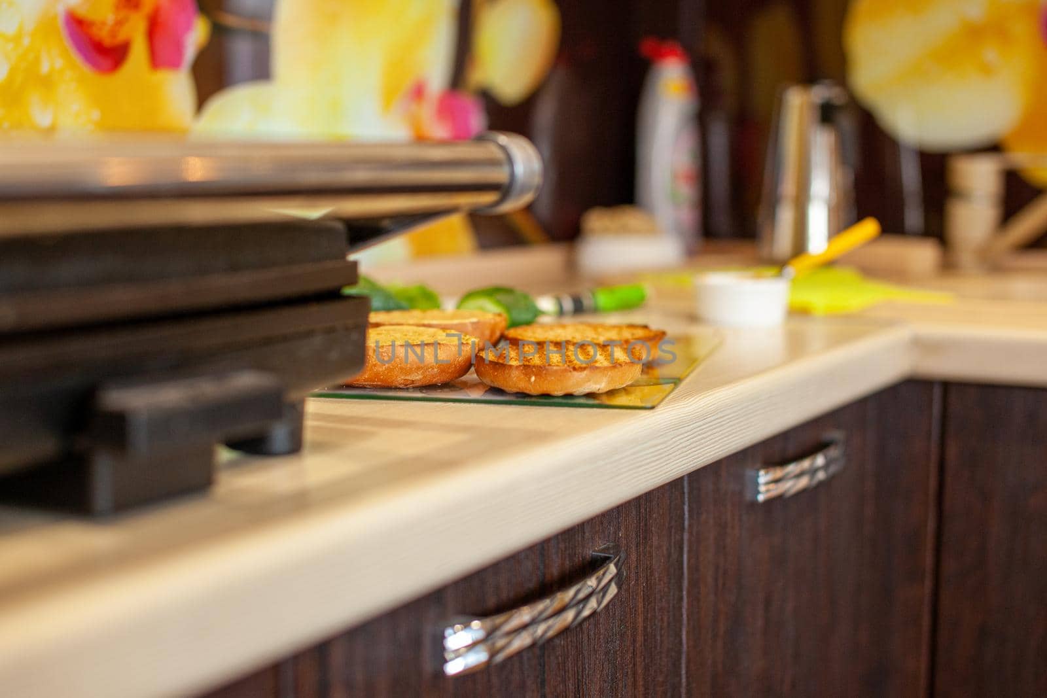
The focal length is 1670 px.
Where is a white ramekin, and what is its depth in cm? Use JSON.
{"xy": [741, 298], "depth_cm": 132.8}
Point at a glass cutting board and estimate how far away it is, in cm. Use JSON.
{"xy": [615, 399], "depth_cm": 101.7}
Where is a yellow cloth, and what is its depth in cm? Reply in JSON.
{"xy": [851, 292], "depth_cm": 150.3}
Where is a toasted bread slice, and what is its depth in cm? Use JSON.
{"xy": [557, 367], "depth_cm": 101.4}
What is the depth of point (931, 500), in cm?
135.7
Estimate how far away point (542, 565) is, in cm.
95.0
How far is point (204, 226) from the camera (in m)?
0.85
